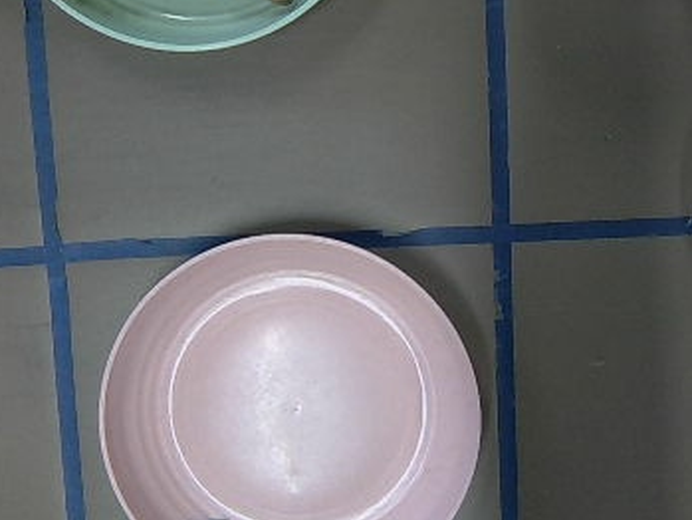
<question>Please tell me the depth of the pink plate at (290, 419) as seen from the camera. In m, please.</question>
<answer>About 0.522 m from the camera.</answer>
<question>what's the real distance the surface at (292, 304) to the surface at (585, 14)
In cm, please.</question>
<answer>Somewhere around 22.2 cm.</answer>
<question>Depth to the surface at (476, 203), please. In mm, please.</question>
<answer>495 mm, roughly.</answer>
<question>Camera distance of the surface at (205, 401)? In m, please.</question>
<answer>Approximately 0.523 m.</answer>
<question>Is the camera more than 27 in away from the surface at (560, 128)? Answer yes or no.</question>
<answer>No</answer>
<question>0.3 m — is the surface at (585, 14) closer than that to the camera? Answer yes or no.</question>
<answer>No</answer>
